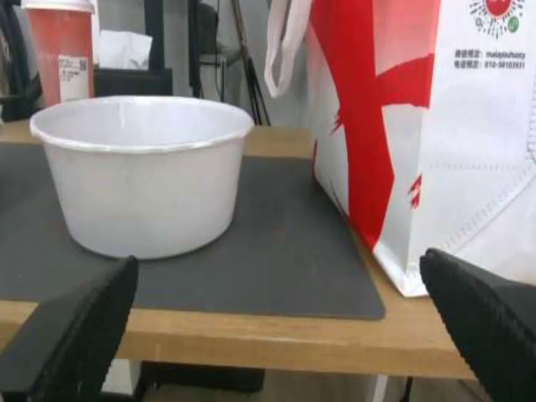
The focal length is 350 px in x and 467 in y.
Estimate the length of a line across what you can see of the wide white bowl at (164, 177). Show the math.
Actual size: about 18.4 cm
Edge pixels: (52, 177), (238, 177)
Apparent size = 238 - 52 = 186 px
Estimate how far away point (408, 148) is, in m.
0.301
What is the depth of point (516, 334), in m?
0.081
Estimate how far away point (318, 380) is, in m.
1.382
